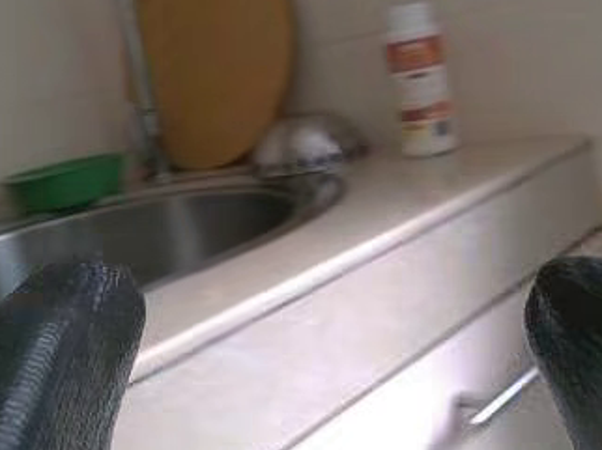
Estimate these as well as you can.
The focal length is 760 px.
More than 43 cm between the camera and the board at pixel x=217, y=43? yes
What distance separates the surface at x=157, y=449 from the camera in cm? No need to be exact. Tell me briefly. 34 cm, roughly.
How far does the surface at x=71, y=241 lie from the point of view of this shot in cm? No need to be exact. Answer in a sentence. The surface at x=71, y=241 sits about 81 cm away.
Estimate the camera's range to the surface at x=172, y=391. (Unit: cm) No need to be exact. Tell me briefly. Roughly 35 cm from the viewpoint.
Say the depth of the surface at x=316, y=243. (Unit: cm) No need to be exact. Tell me briefly. Maybe 46 cm.
How far is the board at pixel x=217, y=43 away from the surface at x=172, y=391 in cm? No need to be exact. Answer in a sentence. I'd say 62 cm.
Depth check: which is nearer the camera, the surface at x=380, y=310 or the surface at x=479, y=247? Tell me briefly. the surface at x=380, y=310
